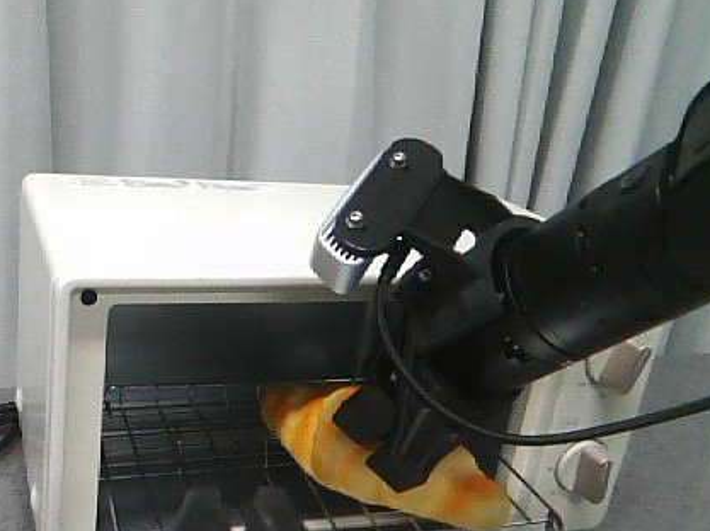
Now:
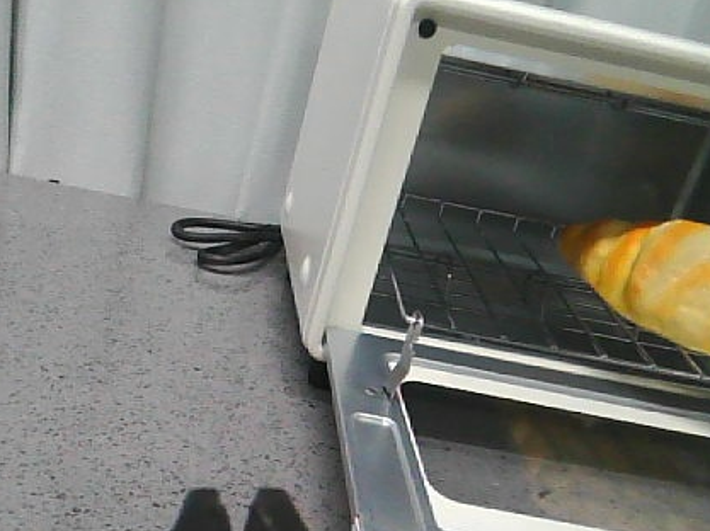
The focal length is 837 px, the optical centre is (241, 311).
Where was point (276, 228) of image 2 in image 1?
[15, 409]
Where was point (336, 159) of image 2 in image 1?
[39, 397]
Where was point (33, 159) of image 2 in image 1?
out of view
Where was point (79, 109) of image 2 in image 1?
out of view
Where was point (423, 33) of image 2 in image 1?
[86, 302]
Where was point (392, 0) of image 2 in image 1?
[51, 281]
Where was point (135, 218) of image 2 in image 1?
out of view
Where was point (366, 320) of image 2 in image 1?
out of view
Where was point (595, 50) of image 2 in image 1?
[234, 292]
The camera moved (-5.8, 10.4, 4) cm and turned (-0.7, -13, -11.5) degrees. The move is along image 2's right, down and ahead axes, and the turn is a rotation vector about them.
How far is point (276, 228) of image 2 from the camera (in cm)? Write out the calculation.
Same point in image 1: (15, 409)
Lens distortion: small
Corrected for the turn = (15, 409) rotated by (0.7, 13, 11.5) degrees = (196, 369)
Disparity in y = 369 - 228 = 141 px
Pixels from centre = 369 - 311 = 58 px
Depth = (focal length × move down - pixels from centre × move ahead) / disparity = (837 × 10.4 - 58 × 4) / 141 = (8704.8 - 232) / 141 = 8472.8 / 141 = 60.1 cm
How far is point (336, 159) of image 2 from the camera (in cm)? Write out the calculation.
Same point in image 1: (39, 397)
Lens distortion: small
Corrected for the turn = (39, 397) rotated by (0.7, 13, 11.5) degrees = (220, 362)
Disparity in y = 362 - 159 = 203 px
Pixels from centre = 362 - 311 = 51 px
Depth = (focal length × move down - pixels from centre × move ahead) / disparity = (837 × 10.4 - 51 × 4) / 203 = (8704.8 - 204) / 203 = 8500.8 / 203 = 41.9 cm
